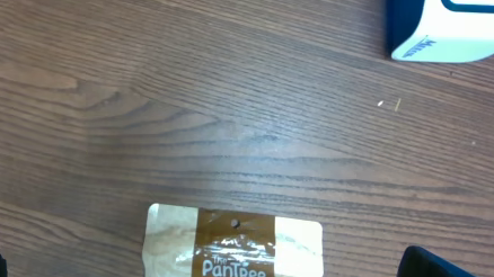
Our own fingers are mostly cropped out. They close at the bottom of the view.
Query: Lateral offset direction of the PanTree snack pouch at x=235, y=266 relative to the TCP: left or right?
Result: Right
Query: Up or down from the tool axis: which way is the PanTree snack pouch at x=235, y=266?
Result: Down
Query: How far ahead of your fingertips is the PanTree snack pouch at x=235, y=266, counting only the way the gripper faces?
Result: 160 millimetres
